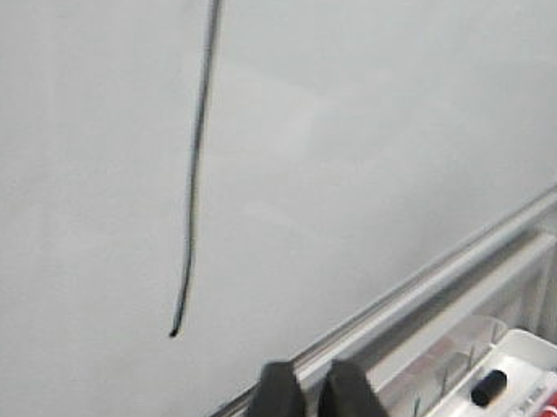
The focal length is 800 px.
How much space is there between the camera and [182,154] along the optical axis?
0.781 ft

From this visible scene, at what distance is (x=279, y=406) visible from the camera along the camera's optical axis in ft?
0.317

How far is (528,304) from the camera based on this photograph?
635mm

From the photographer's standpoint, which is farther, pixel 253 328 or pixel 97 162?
pixel 253 328

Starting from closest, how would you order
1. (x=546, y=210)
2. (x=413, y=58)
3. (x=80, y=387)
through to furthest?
(x=80, y=387) → (x=413, y=58) → (x=546, y=210)

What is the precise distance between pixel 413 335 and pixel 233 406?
0.591 feet

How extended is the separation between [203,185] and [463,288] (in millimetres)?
306

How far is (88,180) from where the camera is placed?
21.2 cm

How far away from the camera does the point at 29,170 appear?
197 mm

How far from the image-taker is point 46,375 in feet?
0.729

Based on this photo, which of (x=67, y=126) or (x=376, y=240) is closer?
(x=67, y=126)

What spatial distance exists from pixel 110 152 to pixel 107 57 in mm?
26

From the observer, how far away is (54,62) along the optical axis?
0.193 metres

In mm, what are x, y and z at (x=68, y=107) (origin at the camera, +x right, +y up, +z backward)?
(-52, 25, -200)

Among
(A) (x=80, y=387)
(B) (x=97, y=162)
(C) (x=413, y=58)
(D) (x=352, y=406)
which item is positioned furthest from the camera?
(C) (x=413, y=58)

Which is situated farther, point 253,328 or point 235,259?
point 253,328

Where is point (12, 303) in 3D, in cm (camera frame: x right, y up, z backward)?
(-6.7, -2.4, -20.5)

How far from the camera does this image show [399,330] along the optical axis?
0.423m

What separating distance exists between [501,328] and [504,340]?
1.4 centimetres

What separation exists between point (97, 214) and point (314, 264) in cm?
12.4

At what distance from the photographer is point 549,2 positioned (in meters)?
0.462

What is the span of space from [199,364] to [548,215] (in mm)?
425

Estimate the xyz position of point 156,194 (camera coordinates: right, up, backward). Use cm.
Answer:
(-3.6, 0.4, -23.5)
